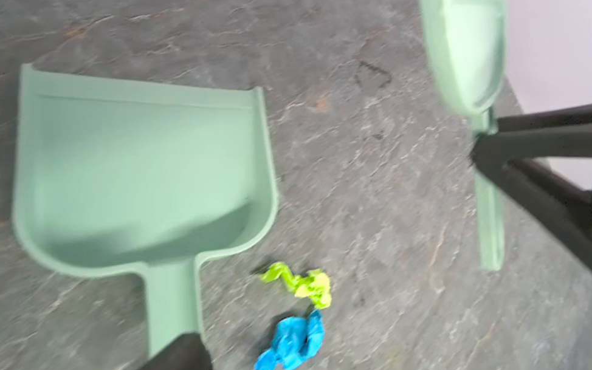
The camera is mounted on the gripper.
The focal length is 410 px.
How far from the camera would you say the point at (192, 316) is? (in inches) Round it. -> Depth: 11 in.
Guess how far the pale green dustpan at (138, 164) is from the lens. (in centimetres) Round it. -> The camera is 31 cm from the pale green dustpan at (138, 164).
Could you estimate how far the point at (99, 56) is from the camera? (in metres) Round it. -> It's 0.32 m away.
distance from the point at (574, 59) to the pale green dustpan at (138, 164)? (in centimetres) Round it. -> ~54 cm
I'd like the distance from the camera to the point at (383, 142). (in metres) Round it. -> I'd say 0.40 m.
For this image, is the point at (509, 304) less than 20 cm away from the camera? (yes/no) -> no
